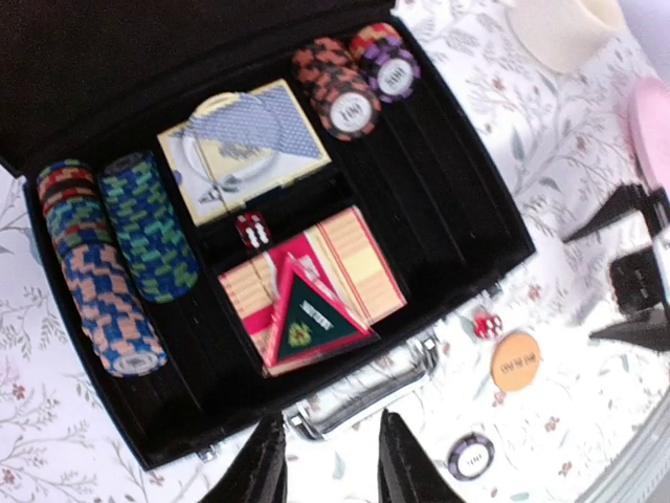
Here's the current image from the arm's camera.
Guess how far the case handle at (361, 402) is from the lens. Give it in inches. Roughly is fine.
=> 9 in
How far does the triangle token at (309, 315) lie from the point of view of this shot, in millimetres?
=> 197 mm
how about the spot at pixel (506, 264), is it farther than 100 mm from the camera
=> Yep
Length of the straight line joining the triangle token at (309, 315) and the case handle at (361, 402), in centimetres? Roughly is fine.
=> 8 cm
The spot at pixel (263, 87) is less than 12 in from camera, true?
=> Yep
